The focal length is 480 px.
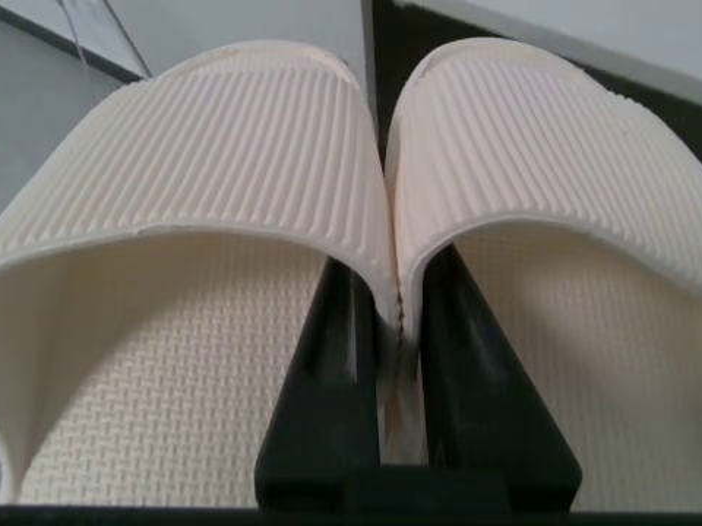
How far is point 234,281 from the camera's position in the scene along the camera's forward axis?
18.7 centimetres

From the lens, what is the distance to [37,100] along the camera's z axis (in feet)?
4.591

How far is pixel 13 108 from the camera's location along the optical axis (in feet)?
4.601

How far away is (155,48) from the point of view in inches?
35.74

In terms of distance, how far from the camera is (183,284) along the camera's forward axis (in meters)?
0.187

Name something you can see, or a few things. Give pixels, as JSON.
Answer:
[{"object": "cream slippers", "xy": [258, 190]}]

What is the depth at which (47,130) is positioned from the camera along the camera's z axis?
1361mm

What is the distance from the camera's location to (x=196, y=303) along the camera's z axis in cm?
18.5

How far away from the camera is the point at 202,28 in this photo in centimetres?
79.0
